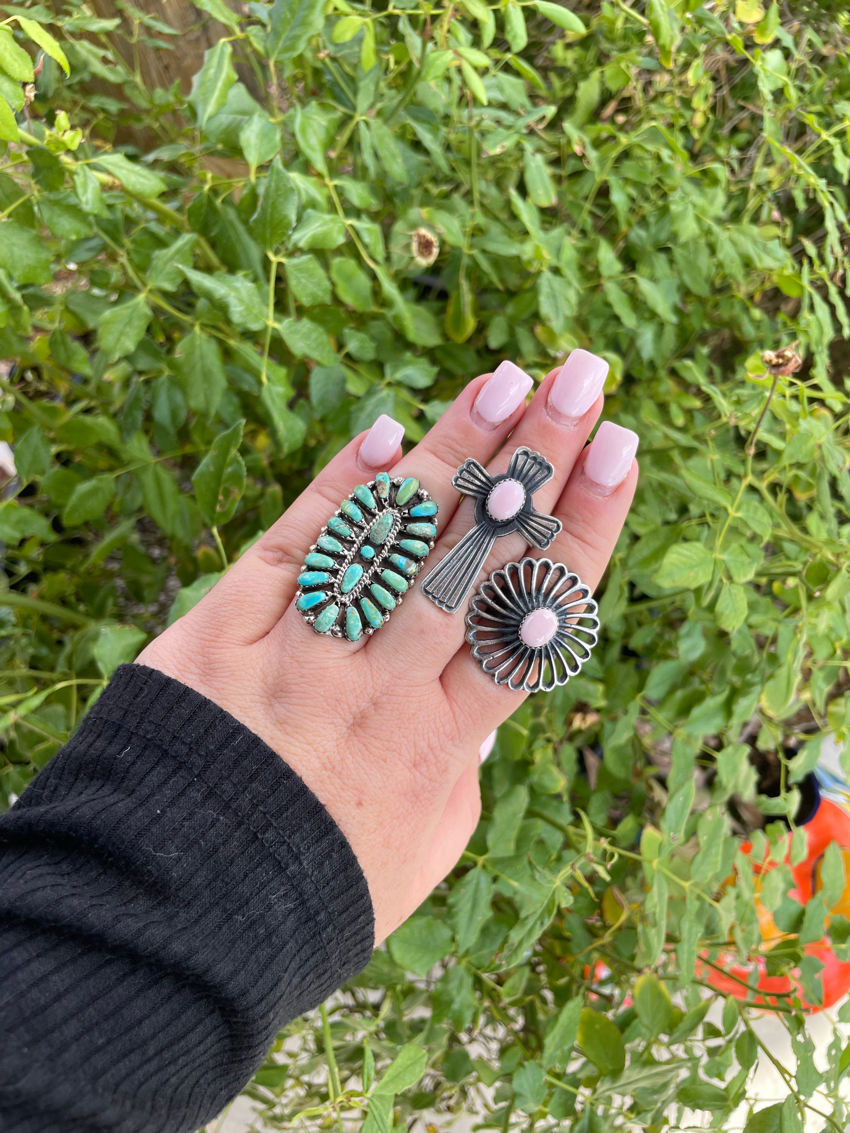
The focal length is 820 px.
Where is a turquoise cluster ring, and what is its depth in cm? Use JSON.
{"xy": [366, 557], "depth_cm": 24.0}
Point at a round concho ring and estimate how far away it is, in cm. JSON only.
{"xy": [532, 624], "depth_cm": 23.5}
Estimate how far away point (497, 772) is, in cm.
32.6
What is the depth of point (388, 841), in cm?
23.6
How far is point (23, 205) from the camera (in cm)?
25.0
